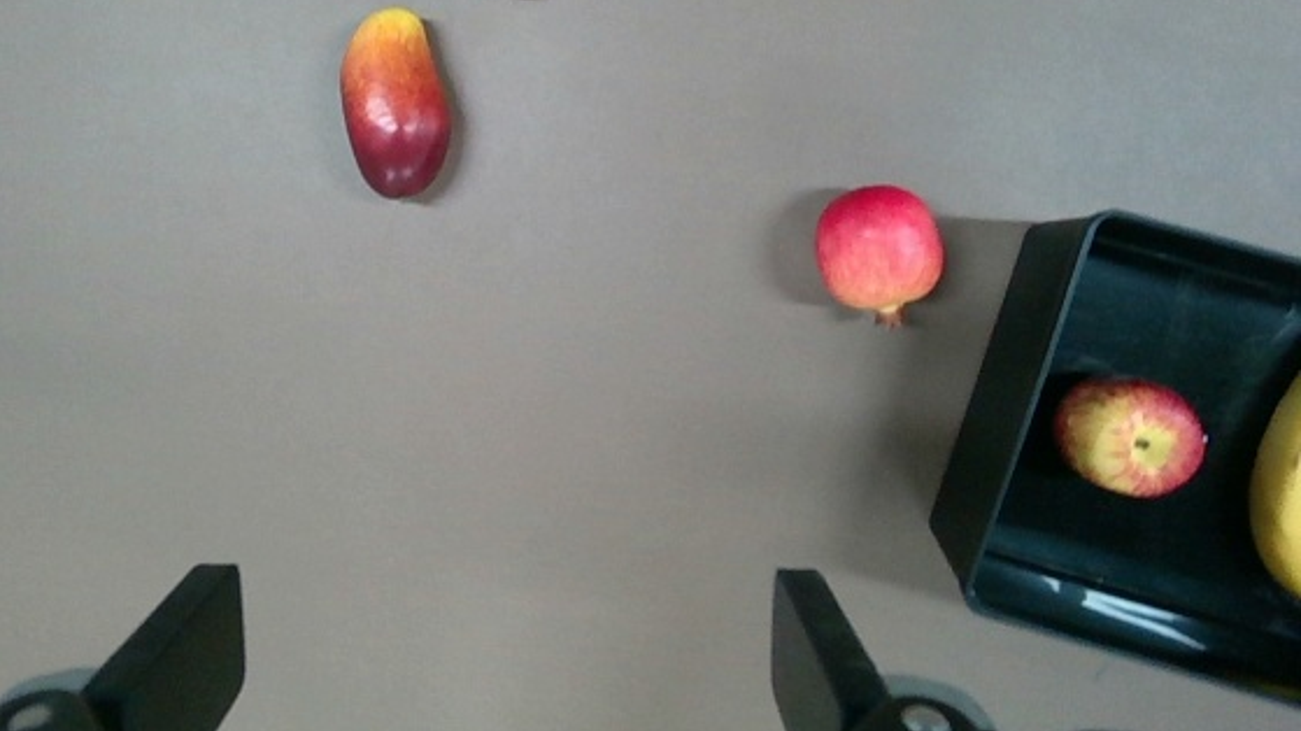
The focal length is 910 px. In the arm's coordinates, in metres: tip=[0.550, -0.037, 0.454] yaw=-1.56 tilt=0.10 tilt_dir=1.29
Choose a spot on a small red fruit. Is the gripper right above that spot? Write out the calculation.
Small red fruit: at (878, 247)
Going straight down, the gripper lands at: (612, 324)
Error right in the image ≈ 0.161 m
Error up in the image ≈ 0.052 m
Image right, in the arm's axes = (cos(yaw), sin(yaw)) = (cos(-1.56), sin(-1.56)) = (0.011, -1.000)
Image up, in the arm's axes = (-sin(yaw), cos(yaw)) = (1.000, 0.011)
Move = error right × image right + error up × image up = 0.161 × (0.011, -1.000) + 0.052 × (1.000, 0.011) = (0.054, -0.160) m
Goal = tip + move = (0.550, -0.037) + (0.054, -0.160) = (0.604, -0.197) m
Length of the move = √(0.054² + (-0.160)²) = 0.169 m
Lined up (within 0.02 m)? 0.169 ≥ 0.02, so no
